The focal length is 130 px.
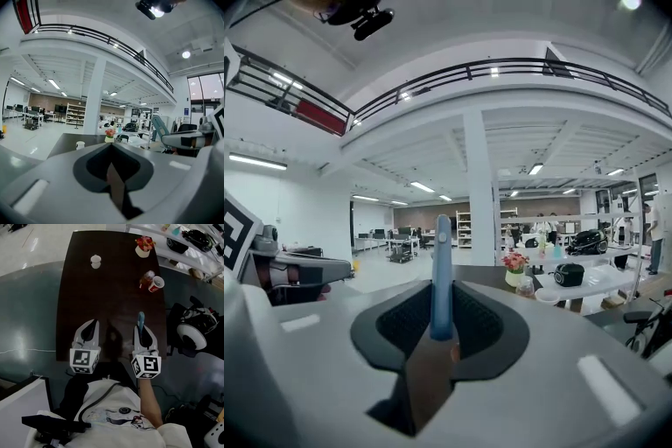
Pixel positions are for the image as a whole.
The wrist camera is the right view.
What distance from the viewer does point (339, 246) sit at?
290.5 cm

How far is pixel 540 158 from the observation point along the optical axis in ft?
8.20

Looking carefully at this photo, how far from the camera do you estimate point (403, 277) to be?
3.08 m

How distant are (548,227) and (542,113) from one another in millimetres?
3502

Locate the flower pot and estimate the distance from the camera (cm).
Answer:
(515,265), 63.8 cm

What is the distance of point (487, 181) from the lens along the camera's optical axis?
114.4 cm

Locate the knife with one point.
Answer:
(443,253)

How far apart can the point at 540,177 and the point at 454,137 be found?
4.690 feet

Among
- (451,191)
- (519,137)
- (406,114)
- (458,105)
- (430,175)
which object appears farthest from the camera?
(451,191)

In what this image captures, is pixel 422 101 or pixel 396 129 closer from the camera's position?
pixel 422 101

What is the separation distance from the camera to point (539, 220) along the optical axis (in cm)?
107.5

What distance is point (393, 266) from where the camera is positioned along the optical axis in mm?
3840

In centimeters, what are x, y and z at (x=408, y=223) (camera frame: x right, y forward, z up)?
(-172.2, 556.8, 1.6)

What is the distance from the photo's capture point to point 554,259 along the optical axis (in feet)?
3.47

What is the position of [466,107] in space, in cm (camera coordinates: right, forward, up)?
(21.2, 114.3, 126.6)

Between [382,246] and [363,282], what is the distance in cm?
403.0

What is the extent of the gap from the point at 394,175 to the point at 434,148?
5.433 feet

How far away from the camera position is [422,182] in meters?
4.28

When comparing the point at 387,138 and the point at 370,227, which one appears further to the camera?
the point at 370,227
